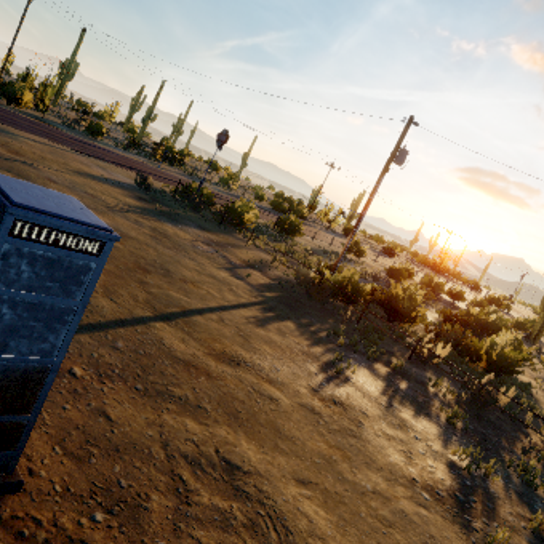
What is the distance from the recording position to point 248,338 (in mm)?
12486

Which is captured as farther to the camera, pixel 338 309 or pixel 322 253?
pixel 322 253

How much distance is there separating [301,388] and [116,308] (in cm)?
427

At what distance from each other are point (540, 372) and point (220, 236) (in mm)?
21037

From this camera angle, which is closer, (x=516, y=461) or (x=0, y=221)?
(x=0, y=221)

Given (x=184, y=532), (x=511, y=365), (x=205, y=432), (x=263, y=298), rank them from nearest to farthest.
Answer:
(x=184, y=532), (x=205, y=432), (x=263, y=298), (x=511, y=365)

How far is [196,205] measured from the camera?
27.8 metres

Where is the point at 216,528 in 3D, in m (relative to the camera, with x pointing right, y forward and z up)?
(-0.63, 5.83, -2.86)

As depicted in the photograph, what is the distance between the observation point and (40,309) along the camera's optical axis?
4282mm

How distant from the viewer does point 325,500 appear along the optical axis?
24.7 feet

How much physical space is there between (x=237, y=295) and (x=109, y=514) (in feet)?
35.2

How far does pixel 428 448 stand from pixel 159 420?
6575 millimetres

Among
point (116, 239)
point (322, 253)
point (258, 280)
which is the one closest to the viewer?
point (116, 239)

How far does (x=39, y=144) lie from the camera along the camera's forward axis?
966 inches

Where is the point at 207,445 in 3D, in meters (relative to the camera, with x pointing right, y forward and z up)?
(-0.93, 7.26, -2.43)

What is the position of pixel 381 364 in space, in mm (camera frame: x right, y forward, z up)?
(3354, 16284, -2829)

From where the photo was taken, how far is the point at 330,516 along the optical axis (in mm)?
7189

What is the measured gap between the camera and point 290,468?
25.7 ft

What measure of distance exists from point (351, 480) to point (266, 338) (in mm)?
5224

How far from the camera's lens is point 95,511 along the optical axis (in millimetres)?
5180

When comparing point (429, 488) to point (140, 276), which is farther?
point (140, 276)

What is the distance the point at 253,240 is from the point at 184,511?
21.1 meters

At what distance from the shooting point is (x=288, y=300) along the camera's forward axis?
18544 mm
